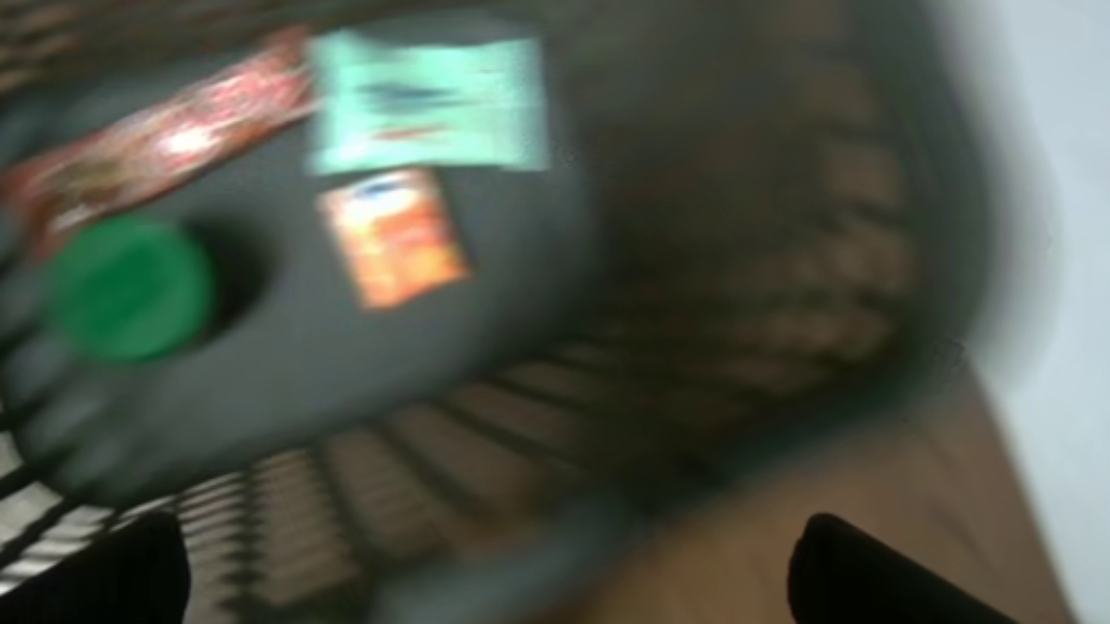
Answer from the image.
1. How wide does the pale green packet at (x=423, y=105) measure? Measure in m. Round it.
I'd say 0.07 metres.
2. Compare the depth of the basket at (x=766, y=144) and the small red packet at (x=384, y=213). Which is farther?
Looks like the small red packet.
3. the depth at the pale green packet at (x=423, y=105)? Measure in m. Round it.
Approximately 0.44 metres.
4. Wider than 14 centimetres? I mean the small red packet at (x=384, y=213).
no
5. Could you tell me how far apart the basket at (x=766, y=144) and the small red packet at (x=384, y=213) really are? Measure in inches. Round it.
About 9 inches.
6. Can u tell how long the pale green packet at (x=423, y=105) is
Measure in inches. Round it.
Approximately 5 inches.
